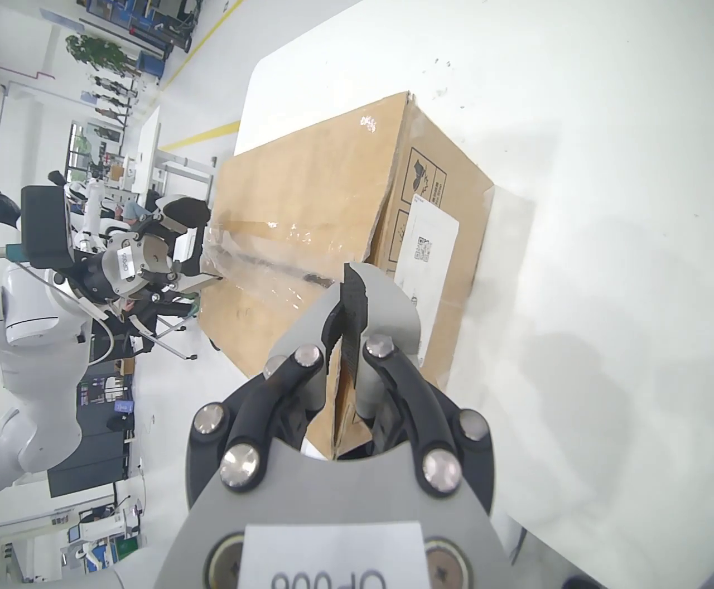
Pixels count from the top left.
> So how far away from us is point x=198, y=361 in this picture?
Roughly 247.1 cm.
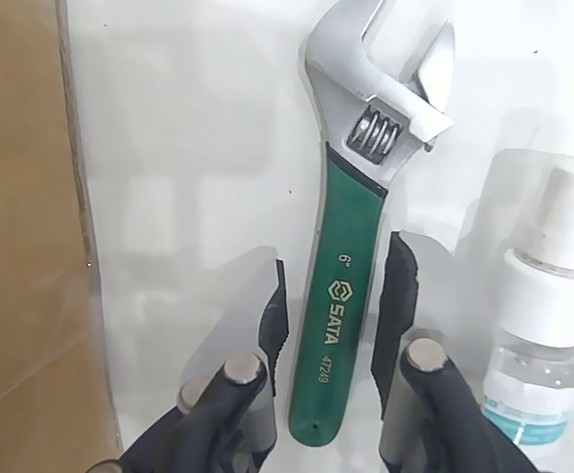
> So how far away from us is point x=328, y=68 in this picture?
Roughly 10.8 cm.
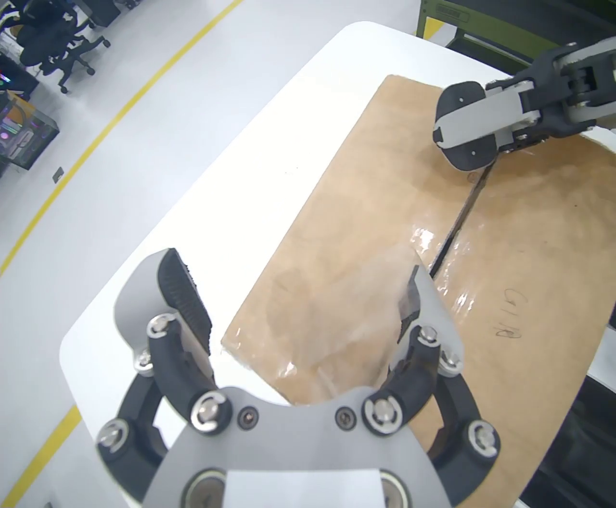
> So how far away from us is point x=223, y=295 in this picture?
Roughly 39.7 cm.
